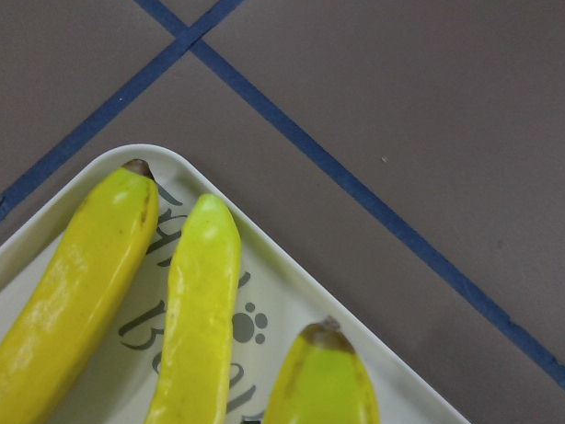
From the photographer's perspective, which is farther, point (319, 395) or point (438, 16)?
point (438, 16)

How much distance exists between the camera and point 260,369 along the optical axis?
21.1cm

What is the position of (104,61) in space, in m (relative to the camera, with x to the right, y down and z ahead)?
(-0.098, -0.083, 0.235)

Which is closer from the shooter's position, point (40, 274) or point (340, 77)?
point (40, 274)

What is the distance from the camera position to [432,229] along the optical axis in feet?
0.769

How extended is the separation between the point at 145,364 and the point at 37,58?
17.3 centimetres

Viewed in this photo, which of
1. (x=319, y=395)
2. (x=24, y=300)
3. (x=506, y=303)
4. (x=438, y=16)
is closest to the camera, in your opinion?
(x=319, y=395)

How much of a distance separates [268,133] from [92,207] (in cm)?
10.0

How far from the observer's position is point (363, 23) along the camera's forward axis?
254mm

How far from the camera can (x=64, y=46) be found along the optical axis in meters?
0.234

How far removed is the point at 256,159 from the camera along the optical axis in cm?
23.2

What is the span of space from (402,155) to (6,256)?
20.9cm

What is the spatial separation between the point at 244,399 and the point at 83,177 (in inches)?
5.28

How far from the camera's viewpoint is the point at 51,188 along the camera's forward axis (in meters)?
0.219

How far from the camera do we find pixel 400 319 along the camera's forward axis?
0.732 ft

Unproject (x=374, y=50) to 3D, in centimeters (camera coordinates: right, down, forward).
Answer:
(5.4, -9.5, 25.1)

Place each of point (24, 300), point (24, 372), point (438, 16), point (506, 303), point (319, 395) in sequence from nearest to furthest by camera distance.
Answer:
point (319, 395), point (24, 372), point (24, 300), point (506, 303), point (438, 16)

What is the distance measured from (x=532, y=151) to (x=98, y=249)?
238 mm

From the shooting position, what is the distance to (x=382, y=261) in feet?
0.749

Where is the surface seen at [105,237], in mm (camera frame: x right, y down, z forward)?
(-74, 11, 178)

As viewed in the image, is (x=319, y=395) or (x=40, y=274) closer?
(x=319, y=395)

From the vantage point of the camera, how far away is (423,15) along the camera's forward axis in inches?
10.19

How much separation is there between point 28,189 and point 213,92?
10.9 centimetres
